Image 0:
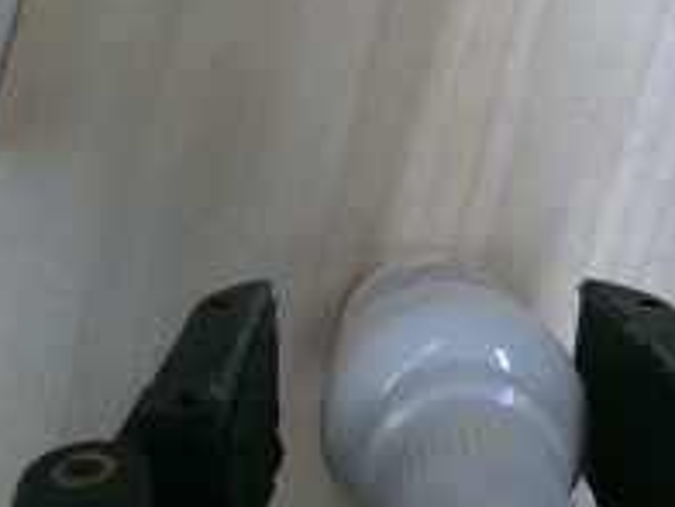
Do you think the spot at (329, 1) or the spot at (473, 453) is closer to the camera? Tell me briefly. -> The closer one is the spot at (473, 453).
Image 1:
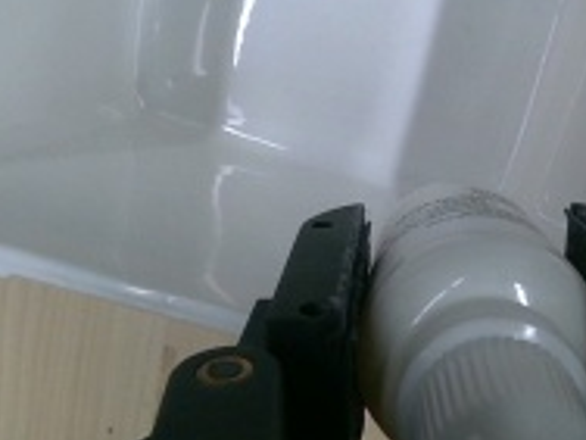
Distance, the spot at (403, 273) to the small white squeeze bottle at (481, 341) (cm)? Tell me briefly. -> Looks like 1.5cm.
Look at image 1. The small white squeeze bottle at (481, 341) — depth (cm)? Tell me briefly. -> 7.3cm or so.
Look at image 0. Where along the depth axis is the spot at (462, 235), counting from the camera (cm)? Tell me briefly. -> Its depth is about 13.1cm.
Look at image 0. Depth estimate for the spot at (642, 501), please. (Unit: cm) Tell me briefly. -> Looks like 7.8cm.
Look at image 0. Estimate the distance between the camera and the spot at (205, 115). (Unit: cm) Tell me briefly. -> Around 13.0cm.
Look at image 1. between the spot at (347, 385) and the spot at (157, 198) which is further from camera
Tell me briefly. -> My answer is the spot at (157, 198).
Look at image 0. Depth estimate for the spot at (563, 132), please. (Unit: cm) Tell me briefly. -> Around 12.7cm.
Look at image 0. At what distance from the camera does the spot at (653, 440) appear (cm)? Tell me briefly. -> Estimated at 7.6cm.
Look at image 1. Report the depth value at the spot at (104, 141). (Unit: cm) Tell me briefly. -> Depth: 24.9cm.
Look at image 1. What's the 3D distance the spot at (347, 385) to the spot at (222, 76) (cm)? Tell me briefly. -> They're about 20.6cm apart.
